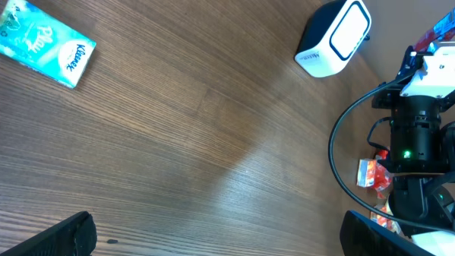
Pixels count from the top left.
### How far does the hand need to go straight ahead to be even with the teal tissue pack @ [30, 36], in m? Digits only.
0.166

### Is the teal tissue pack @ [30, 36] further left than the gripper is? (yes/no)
Yes.

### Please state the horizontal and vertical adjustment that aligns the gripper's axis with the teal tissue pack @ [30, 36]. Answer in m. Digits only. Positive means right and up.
-0.170, 0.057

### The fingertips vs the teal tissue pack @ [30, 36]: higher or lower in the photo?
Lower.

